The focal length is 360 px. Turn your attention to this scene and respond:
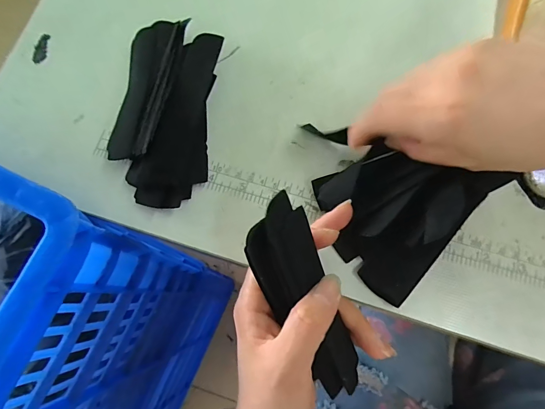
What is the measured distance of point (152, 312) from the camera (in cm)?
47.2

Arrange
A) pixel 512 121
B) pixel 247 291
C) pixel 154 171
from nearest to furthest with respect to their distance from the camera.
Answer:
pixel 512 121 < pixel 247 291 < pixel 154 171

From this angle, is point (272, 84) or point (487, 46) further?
point (272, 84)

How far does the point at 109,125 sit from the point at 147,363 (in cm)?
38.6

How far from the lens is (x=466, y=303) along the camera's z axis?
0.810 feet

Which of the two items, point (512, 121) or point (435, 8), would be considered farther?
point (435, 8)

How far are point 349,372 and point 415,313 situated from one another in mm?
61

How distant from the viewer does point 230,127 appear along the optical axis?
0.285 metres

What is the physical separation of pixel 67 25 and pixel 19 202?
0.599 feet

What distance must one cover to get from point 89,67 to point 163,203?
0.481 ft

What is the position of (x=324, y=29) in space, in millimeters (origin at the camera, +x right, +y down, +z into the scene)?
(44, -149, 305)

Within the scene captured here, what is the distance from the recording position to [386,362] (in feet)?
1.261

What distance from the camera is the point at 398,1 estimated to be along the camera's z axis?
31.0cm

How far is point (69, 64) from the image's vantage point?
30.8cm

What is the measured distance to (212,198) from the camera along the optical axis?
27.3cm

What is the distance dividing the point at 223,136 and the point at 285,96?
6.1 cm

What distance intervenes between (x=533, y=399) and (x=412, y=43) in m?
0.433

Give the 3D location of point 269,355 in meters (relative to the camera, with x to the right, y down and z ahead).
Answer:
(-0.002, 0.083, 0.197)

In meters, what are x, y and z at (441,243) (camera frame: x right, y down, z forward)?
(0.116, 0.027, 0.246)

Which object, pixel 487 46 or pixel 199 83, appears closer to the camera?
pixel 487 46

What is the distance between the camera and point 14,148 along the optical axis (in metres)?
0.286

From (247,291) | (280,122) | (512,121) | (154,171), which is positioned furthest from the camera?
(280,122)

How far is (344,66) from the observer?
294 millimetres
